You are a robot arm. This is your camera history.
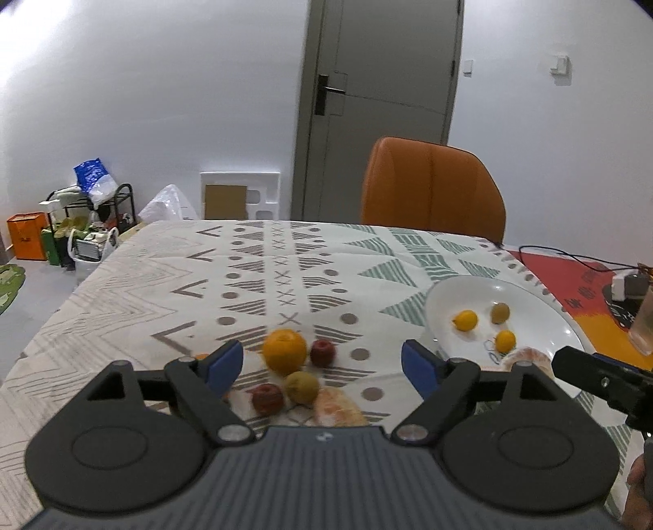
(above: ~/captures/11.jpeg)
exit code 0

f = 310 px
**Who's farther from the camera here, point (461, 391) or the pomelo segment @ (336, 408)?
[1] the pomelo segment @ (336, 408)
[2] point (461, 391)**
1

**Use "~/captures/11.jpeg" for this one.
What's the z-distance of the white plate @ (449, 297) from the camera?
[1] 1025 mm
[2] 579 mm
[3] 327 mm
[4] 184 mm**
3

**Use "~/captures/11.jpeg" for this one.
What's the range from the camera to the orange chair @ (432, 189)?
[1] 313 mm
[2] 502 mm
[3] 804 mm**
3

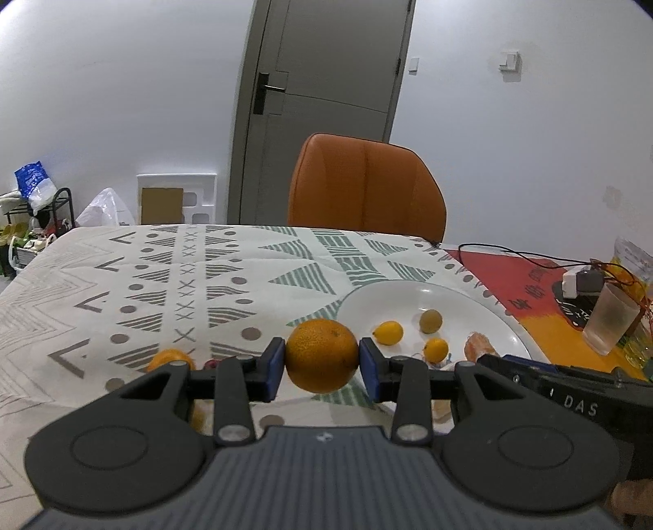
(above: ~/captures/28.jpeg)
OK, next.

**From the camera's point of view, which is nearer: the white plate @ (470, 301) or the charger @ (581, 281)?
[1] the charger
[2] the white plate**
2

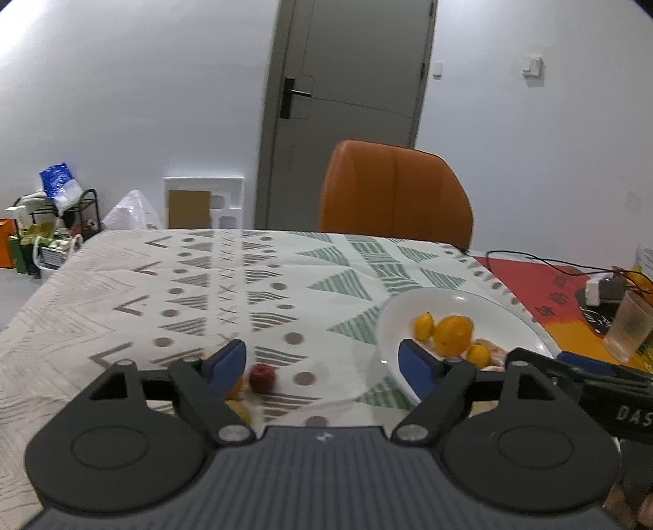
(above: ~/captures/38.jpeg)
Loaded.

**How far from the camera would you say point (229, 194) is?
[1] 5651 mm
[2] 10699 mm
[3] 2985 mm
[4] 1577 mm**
4

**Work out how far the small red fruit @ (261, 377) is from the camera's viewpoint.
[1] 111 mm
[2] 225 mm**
2

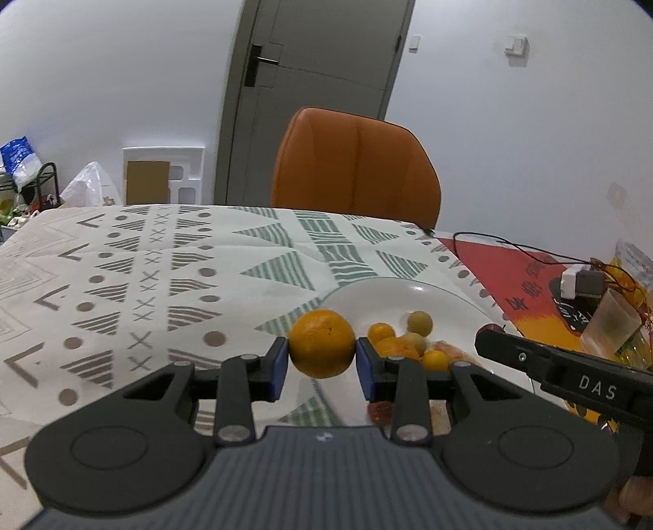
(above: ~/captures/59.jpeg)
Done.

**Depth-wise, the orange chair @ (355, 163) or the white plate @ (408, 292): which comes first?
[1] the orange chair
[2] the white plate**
2

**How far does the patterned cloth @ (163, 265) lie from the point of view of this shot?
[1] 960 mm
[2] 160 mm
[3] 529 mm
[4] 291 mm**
4

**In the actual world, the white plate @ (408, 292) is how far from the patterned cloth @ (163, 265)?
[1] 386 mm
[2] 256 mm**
2

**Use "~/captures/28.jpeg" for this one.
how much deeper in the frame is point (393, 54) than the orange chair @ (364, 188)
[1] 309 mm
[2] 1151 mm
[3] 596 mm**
3

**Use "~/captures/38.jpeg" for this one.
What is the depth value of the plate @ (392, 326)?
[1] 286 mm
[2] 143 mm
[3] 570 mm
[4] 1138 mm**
1

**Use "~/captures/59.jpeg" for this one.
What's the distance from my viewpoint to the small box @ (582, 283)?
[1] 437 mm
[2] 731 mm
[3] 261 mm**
1

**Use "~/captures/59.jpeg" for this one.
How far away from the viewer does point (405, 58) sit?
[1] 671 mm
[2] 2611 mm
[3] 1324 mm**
3

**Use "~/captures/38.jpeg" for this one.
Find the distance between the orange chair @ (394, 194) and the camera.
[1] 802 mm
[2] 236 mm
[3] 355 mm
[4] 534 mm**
1

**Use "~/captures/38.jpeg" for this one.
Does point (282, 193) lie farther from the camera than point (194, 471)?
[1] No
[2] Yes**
2

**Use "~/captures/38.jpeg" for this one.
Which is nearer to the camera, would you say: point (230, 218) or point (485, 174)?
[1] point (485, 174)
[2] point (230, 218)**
1

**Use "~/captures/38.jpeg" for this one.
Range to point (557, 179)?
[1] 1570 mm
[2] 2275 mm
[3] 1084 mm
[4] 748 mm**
4

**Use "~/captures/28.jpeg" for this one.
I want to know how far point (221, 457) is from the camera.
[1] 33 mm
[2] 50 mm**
2

